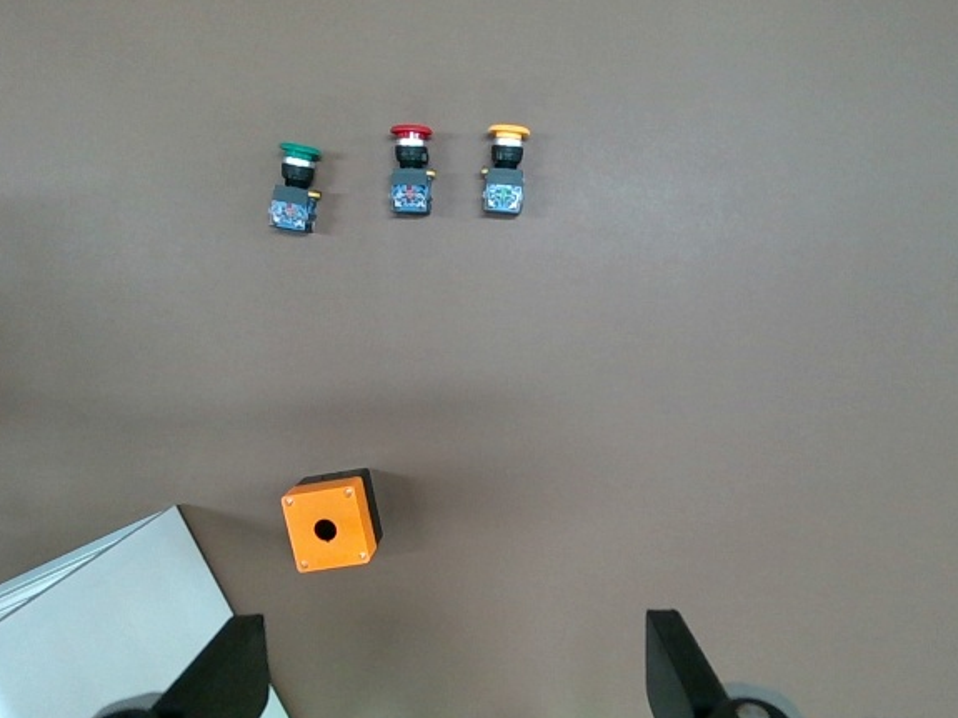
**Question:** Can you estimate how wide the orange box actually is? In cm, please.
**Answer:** 8.5

